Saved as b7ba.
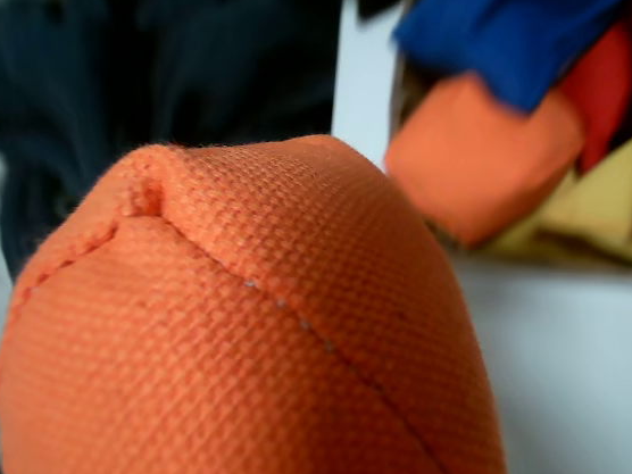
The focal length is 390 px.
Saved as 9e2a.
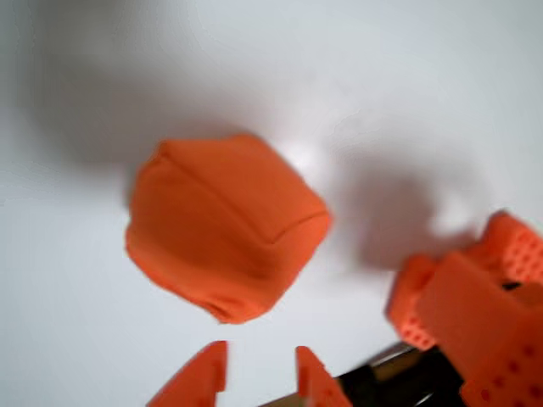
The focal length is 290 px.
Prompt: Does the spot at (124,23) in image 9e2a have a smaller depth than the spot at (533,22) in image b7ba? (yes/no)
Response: Yes

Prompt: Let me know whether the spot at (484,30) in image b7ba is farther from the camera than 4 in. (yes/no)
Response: Yes

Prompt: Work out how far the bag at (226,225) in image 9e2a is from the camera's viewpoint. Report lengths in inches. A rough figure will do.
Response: About 4 in

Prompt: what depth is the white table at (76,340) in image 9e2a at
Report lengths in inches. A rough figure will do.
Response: About 7 in

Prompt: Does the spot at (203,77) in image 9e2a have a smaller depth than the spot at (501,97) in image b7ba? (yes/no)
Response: Yes

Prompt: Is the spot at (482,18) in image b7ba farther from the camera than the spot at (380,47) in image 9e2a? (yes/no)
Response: Yes

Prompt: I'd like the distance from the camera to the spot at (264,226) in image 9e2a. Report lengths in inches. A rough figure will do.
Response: About 4 in

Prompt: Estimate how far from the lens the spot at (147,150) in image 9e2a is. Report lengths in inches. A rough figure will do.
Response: About 5 in

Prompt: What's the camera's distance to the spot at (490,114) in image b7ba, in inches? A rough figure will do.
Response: About 6 in

